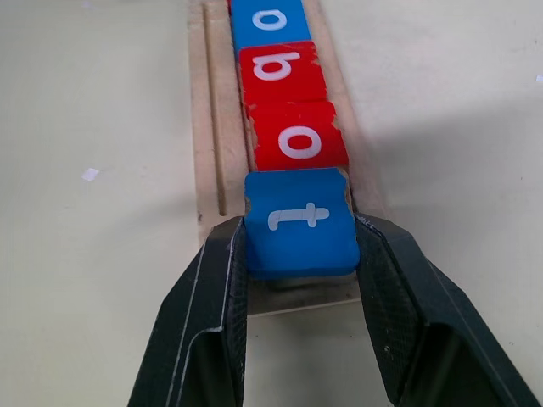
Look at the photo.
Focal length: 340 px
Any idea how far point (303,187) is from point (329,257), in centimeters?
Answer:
2.2 cm
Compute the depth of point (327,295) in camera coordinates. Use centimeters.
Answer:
9.9 cm
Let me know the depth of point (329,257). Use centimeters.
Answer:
8.7 cm
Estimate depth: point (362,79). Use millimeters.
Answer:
136 mm
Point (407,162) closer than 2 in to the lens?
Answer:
no
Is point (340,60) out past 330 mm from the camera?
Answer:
no
